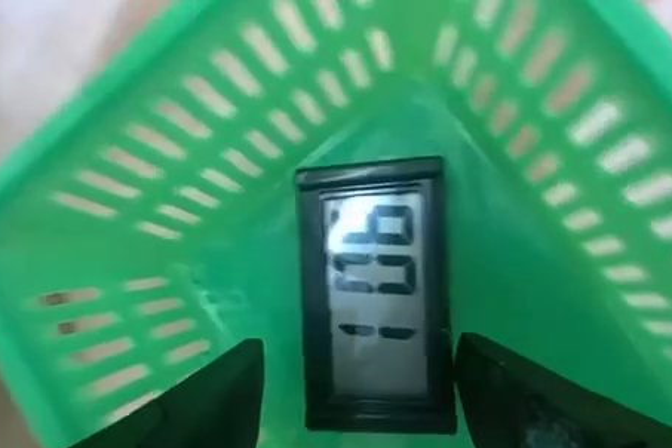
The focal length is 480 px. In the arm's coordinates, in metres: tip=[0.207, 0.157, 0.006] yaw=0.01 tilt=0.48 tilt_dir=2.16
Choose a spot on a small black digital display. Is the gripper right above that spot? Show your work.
Small black digital display: at (374, 290)
Where the gripper would land: (366, 355)
Offset right in the image ~ 0.004 m
Offset up in the image ~ 0.015 m
Image right, in the arm's axes = (cos(yaw), sin(yaw)) = (cos(0.01), sin(0.01)) = (1.000, 0.010)
Image up, in the arm's axes = (-sin(yaw), cos(yaw)) = (-0.010, 1.000)
Move = offset right * image right + offset up * image up = 0.004 * (1.000, 0.010) + 0.015 * (-0.010, 1.000) = (0.004, 0.015) m
New position = tip + move = (0.207, 0.157) + (0.004, 0.015) = (0.211, 0.172) m
Distance to move = sqrt(0.004**2 + 0.015**2) = 0.016 m
Lined up (within 0.02 m)? 0.016 < 0.02, so yes
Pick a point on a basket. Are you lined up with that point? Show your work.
Basket: at (143, 223)
Where the gripper would land: (366, 355)
Offset right in the image ~ -0.050 m
Offset up in the image ~ 0.030 m
Image right, in the arm's axes = (cos(yaw), sin(yaw)) = (cos(0.01), sin(0.01)) = (1.000, 0.010)
Image up, in the arm's axes = (-sin(yaw), cos(yaw)) = (-0.010, 1.000)
Move = offset right * image right + offset up * image up = -0.050 * (1.000, 0.010) + 0.030 * (-0.010, 1.000) = (-0.050, 0.029) m
New position = tip + move = (0.207, 0.157) + (-0.050, 0.029) = (0.157, 0.186) m
Distance to move = sqrt((-0.050)**2 + 0.029**2) = 0.058 m
Lined up (within 0.02 m)? 0.058 >= 0.02, so no
